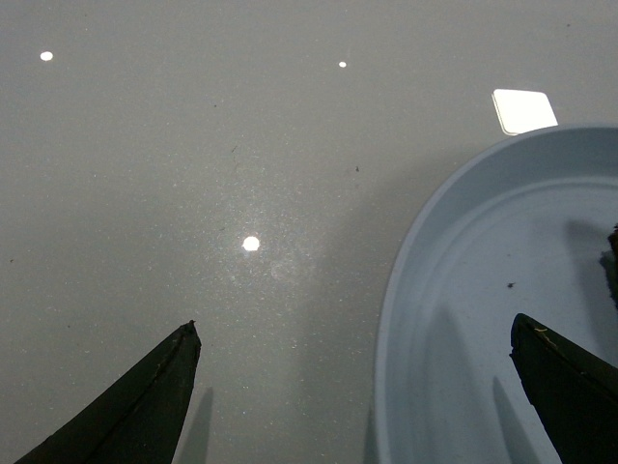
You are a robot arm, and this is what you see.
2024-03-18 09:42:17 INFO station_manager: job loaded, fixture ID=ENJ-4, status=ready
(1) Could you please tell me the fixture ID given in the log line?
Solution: ENJ-4
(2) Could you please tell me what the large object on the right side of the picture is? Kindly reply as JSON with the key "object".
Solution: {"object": "plate"}
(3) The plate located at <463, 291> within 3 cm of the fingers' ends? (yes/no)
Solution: No
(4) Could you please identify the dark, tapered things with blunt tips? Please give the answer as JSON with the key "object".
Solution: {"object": "gripper fingers"}
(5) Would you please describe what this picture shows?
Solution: A round, pale grey-blue plate with a raised rim sits on a shiny grey surface, with dark gripper fingers reaching in from the bottom and a dark object partly visible at the right edge.
